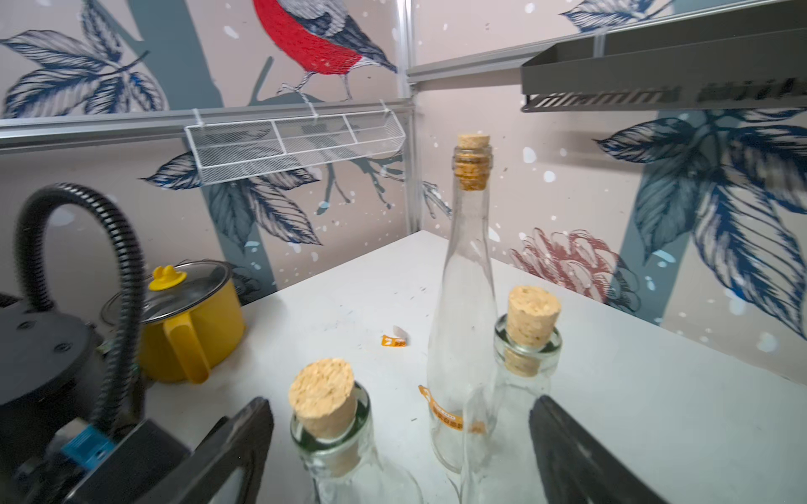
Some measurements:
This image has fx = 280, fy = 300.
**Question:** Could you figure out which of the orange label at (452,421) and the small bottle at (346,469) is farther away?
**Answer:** orange label

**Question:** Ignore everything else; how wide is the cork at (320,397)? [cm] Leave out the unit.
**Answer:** 2.1

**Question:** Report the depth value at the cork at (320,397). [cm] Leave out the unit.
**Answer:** 9.5

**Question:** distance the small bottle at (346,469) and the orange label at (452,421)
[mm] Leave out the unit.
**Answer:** 208

